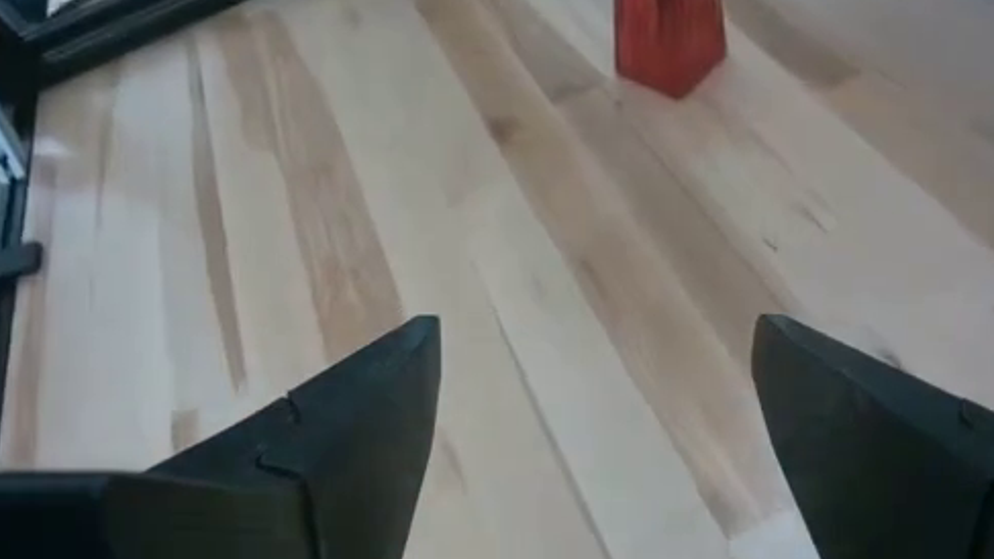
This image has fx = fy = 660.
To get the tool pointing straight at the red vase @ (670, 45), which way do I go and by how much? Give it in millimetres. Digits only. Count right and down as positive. [66, -19]
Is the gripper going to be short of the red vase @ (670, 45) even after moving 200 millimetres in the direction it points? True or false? True.
